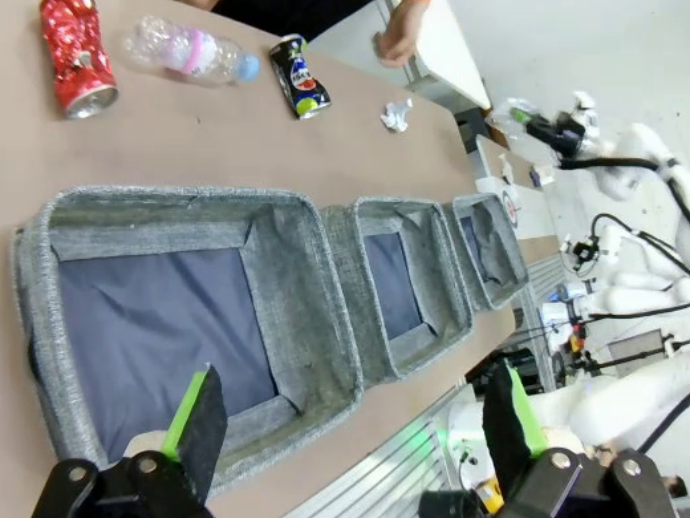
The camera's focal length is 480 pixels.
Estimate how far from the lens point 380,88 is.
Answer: It's roughly 0.903 m from the lens.
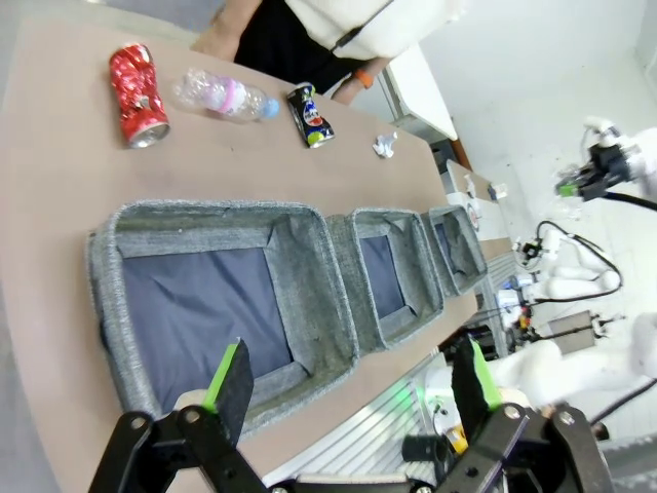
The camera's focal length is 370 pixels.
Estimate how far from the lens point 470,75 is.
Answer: It's roughly 3.074 m from the lens.
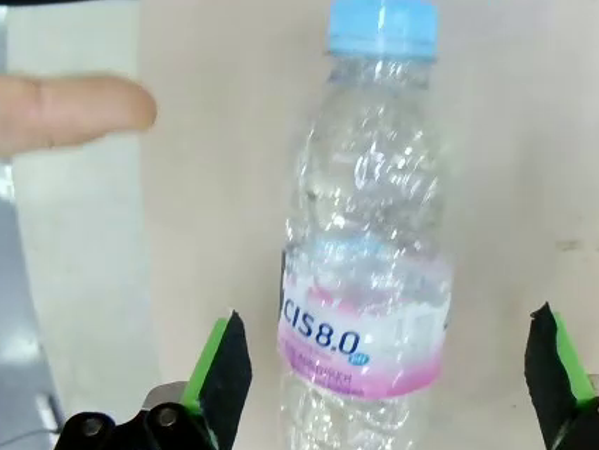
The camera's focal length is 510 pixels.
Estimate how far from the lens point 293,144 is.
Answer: It's roughly 0.183 m from the lens.
